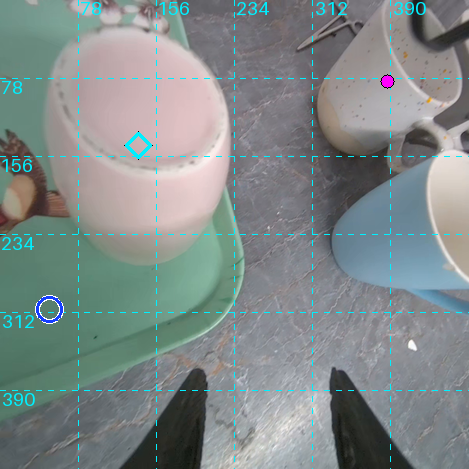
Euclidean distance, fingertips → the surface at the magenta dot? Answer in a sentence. From the end effector fingertips to the surface at the magenta dot it is 197mm.
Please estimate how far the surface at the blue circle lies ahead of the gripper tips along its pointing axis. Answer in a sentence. The approach depth from the fingertips to the surface at the blue circle is about 51mm.
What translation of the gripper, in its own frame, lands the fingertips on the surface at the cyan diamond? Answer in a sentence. Getting the fingertips onto the surface at the cyan diamond requires moving 43mm left, 73mm up and 30mm forward.
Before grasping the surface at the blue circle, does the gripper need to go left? yes
